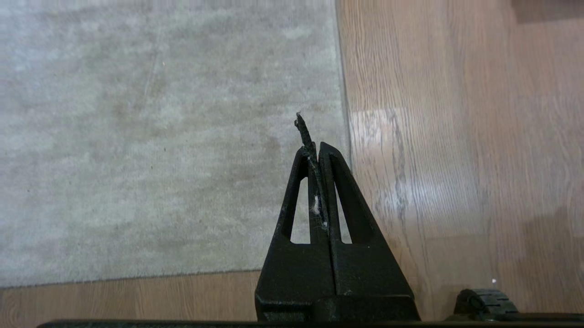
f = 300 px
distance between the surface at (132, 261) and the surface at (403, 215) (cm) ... 60.3
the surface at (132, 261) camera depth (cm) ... 65.1
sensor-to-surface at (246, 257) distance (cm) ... 63.3
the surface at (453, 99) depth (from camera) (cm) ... 67.9
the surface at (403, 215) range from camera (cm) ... 64.2
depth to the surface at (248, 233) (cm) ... 64.1
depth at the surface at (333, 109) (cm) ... 67.7
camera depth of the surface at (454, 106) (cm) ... 67.7
